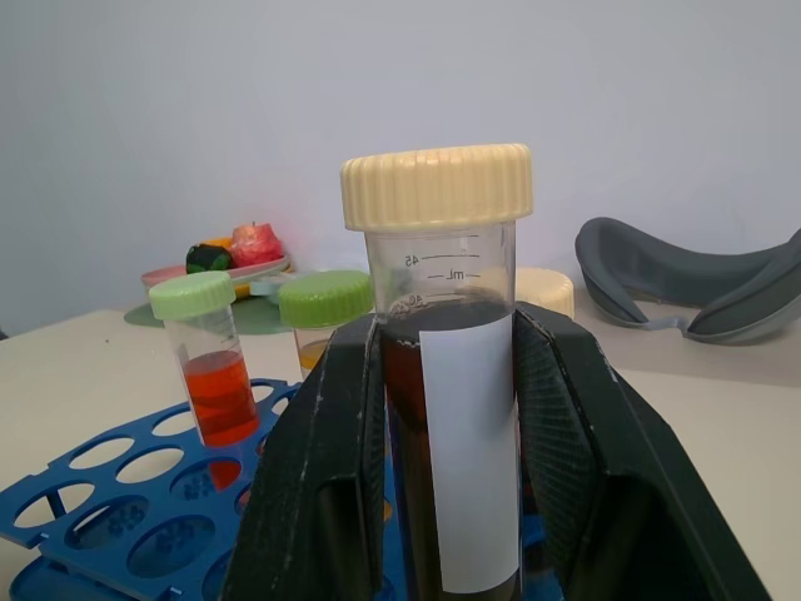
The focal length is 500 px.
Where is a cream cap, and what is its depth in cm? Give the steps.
Position in the image: (459, 187)
Edge pixels: (343, 198), (531, 180)
Size in pixels = sqrt((531 - 343)^2 + (198 - 180)^2) = 189 px
Real size ≈ 3.1 cm
Distance from the camera = focal length * real size / size in pixels = 500 * 3.1 / 189 = 8.2 cm
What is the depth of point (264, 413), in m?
0.24
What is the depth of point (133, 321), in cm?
65.6
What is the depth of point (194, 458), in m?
0.21
